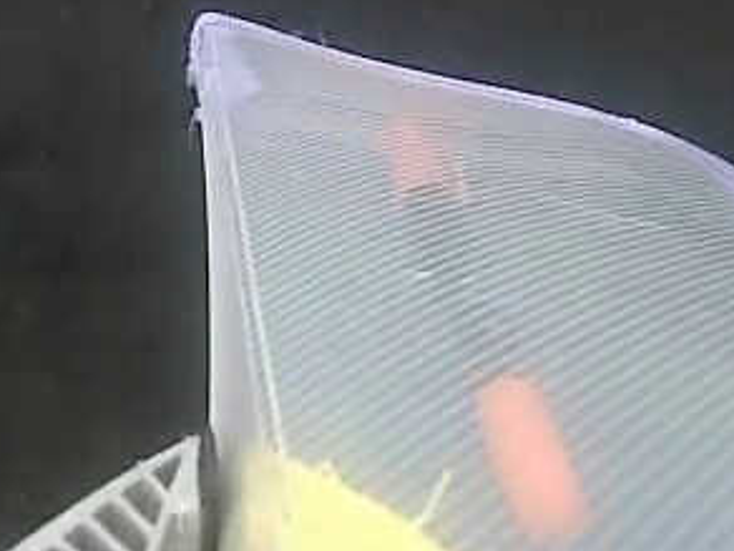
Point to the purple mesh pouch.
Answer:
[564, 363]

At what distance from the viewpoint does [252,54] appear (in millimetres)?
271

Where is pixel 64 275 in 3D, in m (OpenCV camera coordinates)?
(-0.067, 0.000, 0.253)

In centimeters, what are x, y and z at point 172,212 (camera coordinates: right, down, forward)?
(-4.5, -1.4, 26.1)

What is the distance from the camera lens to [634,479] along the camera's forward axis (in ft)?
0.67

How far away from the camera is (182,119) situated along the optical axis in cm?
26.6

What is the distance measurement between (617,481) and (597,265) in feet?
0.20

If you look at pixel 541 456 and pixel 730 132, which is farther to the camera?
pixel 730 132

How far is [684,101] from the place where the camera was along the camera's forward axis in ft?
0.96

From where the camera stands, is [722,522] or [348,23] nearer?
[722,522]

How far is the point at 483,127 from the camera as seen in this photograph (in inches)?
10.93

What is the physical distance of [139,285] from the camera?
0.839 ft

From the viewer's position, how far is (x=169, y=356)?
0.833ft

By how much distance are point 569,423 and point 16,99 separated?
0.14m

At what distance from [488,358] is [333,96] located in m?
0.08

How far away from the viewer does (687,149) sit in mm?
292

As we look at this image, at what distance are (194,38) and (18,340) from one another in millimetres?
82
